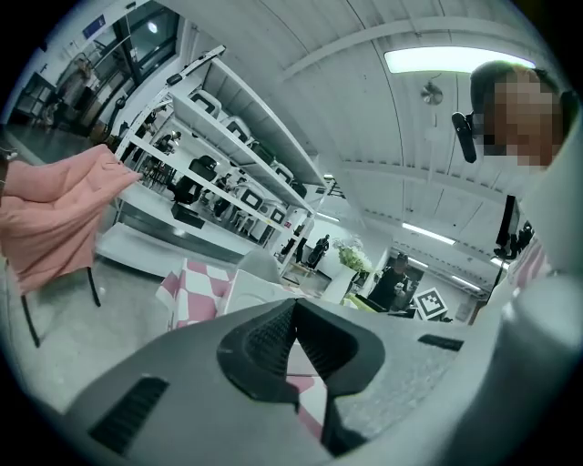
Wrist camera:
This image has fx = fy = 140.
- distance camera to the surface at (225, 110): 119.9 centimeters
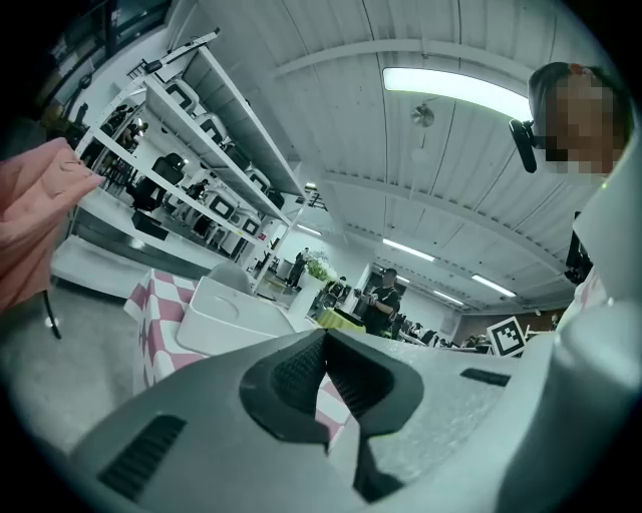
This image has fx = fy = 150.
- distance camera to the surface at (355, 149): 204.4 centimeters
